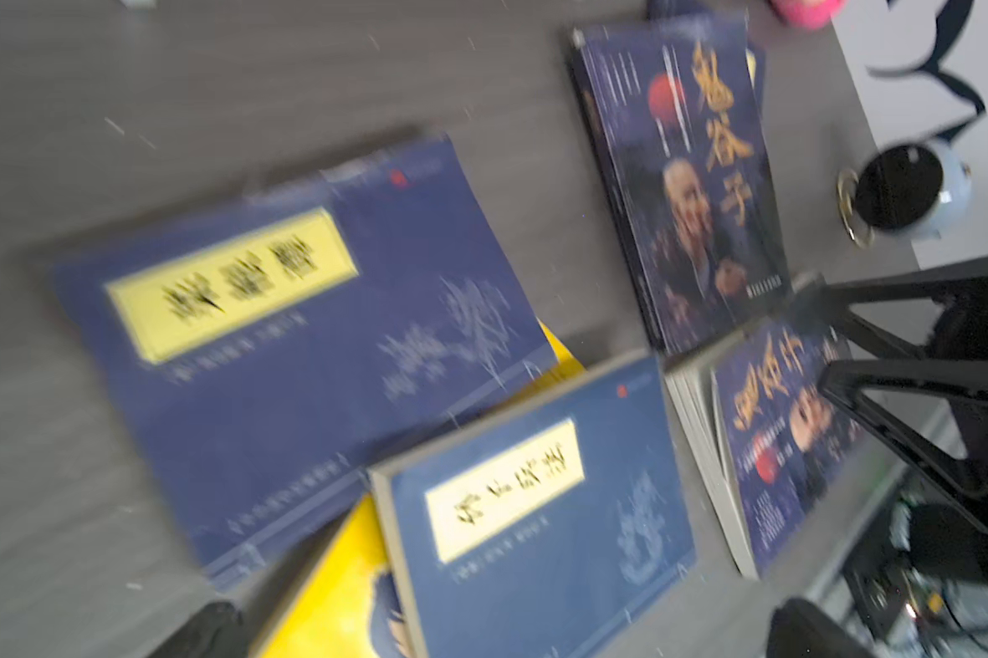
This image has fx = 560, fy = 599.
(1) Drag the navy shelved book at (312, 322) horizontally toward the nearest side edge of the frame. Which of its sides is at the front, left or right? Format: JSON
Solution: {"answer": "left"}
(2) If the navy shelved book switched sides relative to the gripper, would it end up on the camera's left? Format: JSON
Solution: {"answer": "no"}
